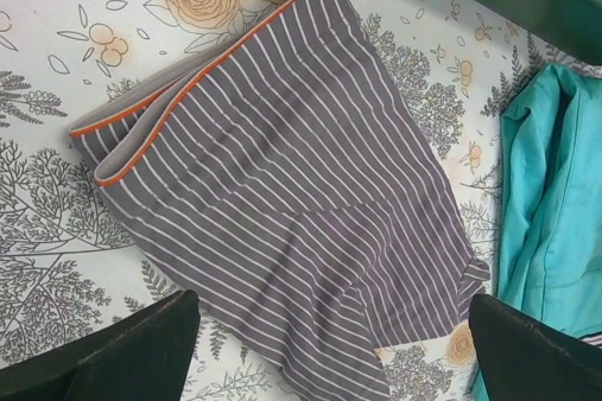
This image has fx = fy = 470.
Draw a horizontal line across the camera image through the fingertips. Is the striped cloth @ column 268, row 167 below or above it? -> above
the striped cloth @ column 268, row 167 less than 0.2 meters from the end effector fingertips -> yes
